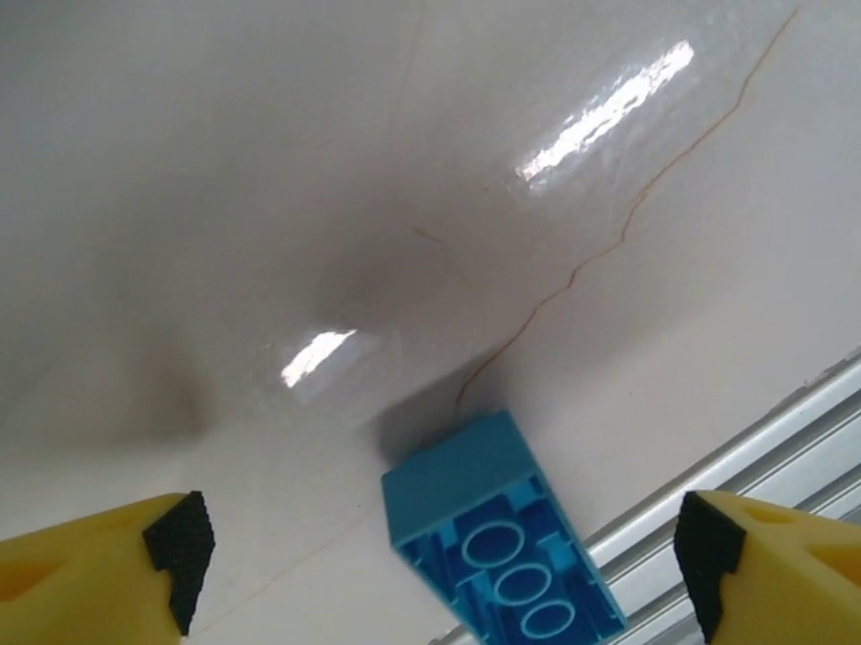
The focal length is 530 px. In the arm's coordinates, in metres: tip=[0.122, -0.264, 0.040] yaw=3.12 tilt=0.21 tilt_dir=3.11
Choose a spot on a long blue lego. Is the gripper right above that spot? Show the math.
Long blue lego: at (479, 524)
Where the gripper would land: (431, 489)
Offset right in the picture ≈ 0.009 m
Offset up in the picture ≈ -0.008 m
Picture right, in the arm's axes = (cos(yaw), sin(yaw)) = (cos(3.12), sin(3.12)) = (-1.000, 0.022)
Picture up, in the arm's axes = (-sin(yaw), cos(yaw)) = (-0.022, -1.000)
Move = offset right * picture right + offset up * picture up = 0.009 * (-1.000, 0.022) + (-0.008) * (-0.022, -1.000) = (-0.009, 0.008) m
Goal = tip + move = (0.122, -0.264) + (-0.009, 0.008) = (0.113, -0.256) m
Distance to move = sqrt((-0.009)^2 + 0.008^2) = 0.012 m
Lined up (within 0.02 m)? 0.012 < 0.02, so yes
